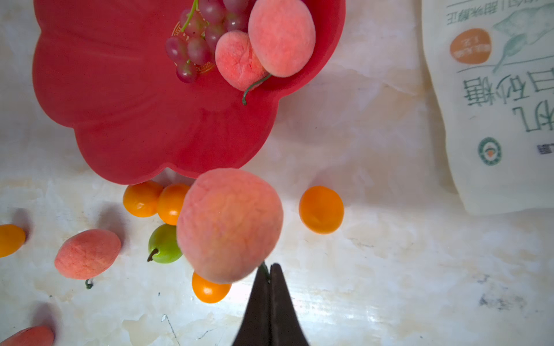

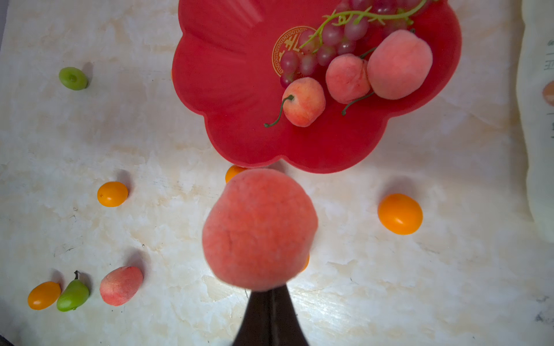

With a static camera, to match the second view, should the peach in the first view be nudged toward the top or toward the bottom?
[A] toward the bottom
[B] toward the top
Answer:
[B] toward the top
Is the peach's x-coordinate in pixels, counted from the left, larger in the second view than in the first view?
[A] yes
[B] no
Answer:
[A] yes
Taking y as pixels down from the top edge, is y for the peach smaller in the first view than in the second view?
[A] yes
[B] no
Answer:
[B] no
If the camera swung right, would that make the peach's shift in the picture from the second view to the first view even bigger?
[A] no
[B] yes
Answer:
[B] yes
